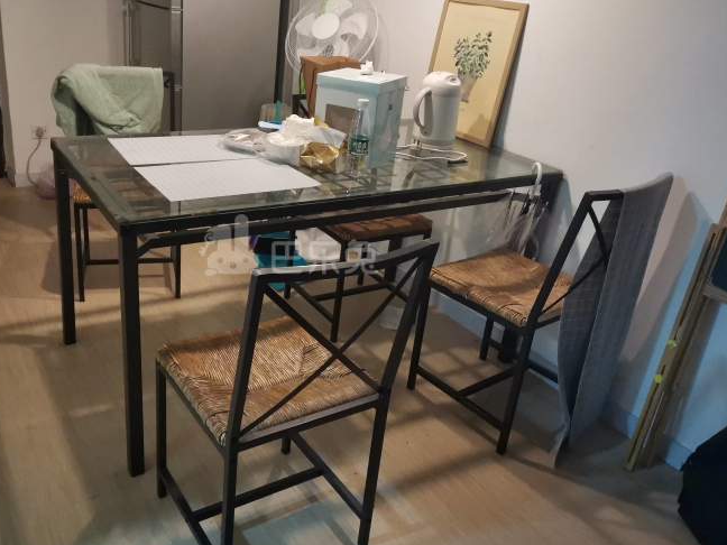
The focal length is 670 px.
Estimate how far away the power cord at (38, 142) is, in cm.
376.4
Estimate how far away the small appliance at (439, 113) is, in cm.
240.7
